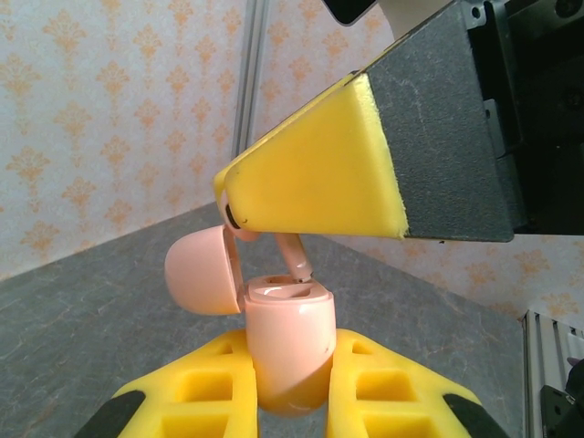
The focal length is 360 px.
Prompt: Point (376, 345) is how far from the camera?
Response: 7.8 cm

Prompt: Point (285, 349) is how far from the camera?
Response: 7.0 cm

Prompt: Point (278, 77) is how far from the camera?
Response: 83.6 cm

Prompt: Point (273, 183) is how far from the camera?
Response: 8.0 cm

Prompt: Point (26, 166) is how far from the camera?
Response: 53.0 cm

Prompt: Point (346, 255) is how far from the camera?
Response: 77.5 cm

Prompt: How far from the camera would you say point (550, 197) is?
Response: 9.7 cm

